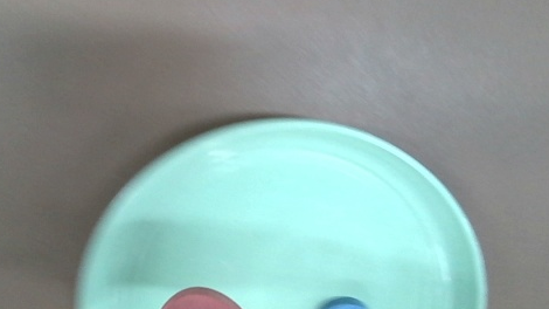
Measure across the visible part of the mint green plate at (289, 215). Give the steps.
Actual span ≈ 19.2 cm
Edge pixels: (92, 236), (486, 292)
Apparent span = √((486 − 92)² + (292 − 236)²) = 398 px
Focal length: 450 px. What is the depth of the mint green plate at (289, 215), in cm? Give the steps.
Distance from the camera = focal length × actual span ÷ apparent span = 450 × 19.2 ÷ 398 = 21.7 cm
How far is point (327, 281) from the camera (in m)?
0.237
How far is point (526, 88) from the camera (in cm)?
21.8
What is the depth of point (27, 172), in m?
0.226
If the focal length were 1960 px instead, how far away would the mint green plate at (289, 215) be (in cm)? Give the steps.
Distance from the camera = focal length × actual span ÷ apparent span = 1960 × 19.2 ÷ 398 = 94.6 cm
